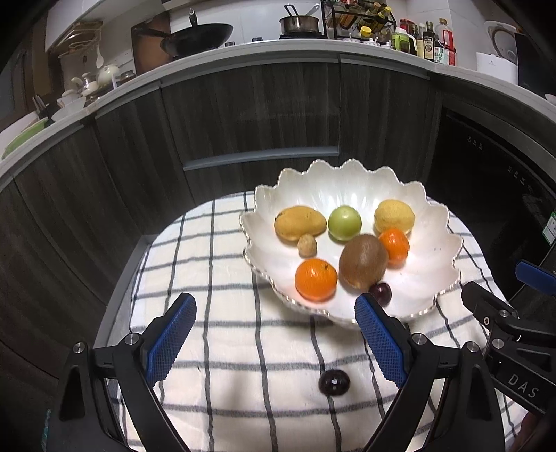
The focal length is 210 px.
Operator: What depth would a depth sensor at the camera report for the mango at <300, 223>?
Robot: 28cm
Operator: The green fruit at <344, 223> or the point at <215, 375>, farther from camera?
Robot: the green fruit at <344, 223>
Operator: Looking at this photo, what's the depth of the checked cloth at <215, 278>?
Robot: 28cm
Operator: Which of the lemon at <394, 216> or the kiwi at <363, 261> is the shorter distance from the camera?
Robot: the kiwi
Operator: Estimate how far from the lens the small tan fruit at <307, 245> is.
Robot: 27cm
Operator: Q: distance between the white scalloped bowl at <434, 223> and the small tan fruit at <307, 245>?
Robot: 20cm
